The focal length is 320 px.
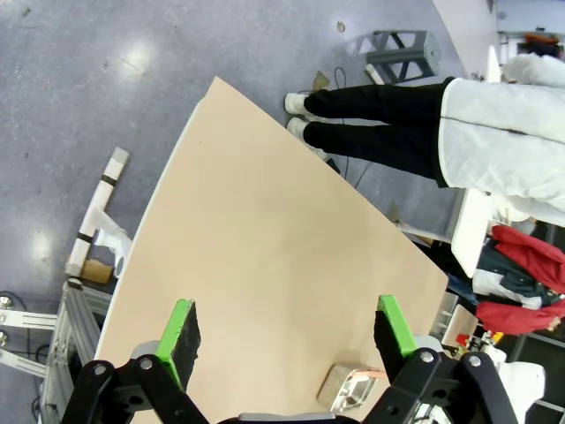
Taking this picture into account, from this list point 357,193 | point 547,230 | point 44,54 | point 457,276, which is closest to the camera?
point 357,193

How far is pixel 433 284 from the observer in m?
1.045

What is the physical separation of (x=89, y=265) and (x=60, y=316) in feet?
0.726

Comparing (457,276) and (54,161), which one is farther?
(457,276)

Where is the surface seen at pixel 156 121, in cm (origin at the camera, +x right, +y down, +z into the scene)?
(-47.8, -36.6, 113.0)

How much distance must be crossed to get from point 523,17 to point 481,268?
18.011 ft

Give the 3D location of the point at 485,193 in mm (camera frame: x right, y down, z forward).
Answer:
(1027, -117, 1395)

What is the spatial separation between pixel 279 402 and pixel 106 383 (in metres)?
0.604

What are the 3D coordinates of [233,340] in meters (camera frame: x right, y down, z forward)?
(-0.076, 0.195, 0.480)

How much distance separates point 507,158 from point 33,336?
171.7cm

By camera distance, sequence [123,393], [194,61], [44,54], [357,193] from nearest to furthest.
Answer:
[123,393]
[357,193]
[44,54]
[194,61]

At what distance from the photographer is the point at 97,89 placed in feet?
3.122

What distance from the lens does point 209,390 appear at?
46.3cm

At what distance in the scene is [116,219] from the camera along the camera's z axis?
1085 mm

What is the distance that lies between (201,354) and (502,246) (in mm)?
2004

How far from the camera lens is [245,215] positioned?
0.457m

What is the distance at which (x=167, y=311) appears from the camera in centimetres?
39.6

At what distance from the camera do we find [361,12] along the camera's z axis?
1.831 metres

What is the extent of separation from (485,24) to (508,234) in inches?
175.79

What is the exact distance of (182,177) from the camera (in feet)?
1.255

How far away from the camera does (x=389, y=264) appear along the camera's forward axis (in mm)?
772

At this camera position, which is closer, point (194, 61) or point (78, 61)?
point (78, 61)

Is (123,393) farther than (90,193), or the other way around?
(90,193)
